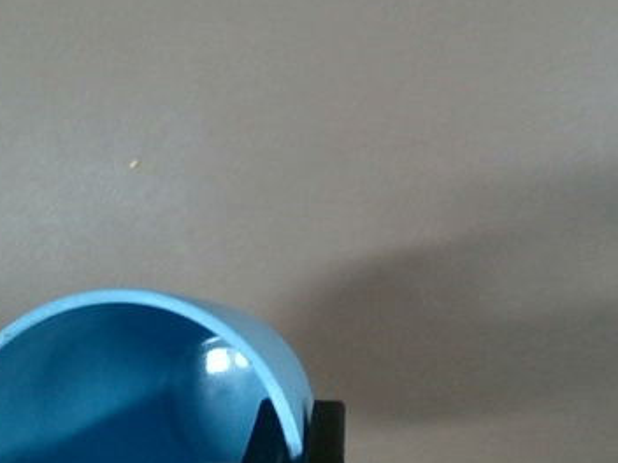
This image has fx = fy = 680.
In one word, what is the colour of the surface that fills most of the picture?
Grey
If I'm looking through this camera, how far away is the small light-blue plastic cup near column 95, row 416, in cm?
20.2cm
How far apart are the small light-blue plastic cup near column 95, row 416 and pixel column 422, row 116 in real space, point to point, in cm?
18.5cm
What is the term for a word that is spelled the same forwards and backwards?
Such a word is called a palindrome.
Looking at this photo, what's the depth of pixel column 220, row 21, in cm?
30.9cm
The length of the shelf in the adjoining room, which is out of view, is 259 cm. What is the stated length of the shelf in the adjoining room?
259 cm
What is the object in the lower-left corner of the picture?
A cup
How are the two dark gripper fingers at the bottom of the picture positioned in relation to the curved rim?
One finger is on the inner side of the rim and the other is on the outer side.
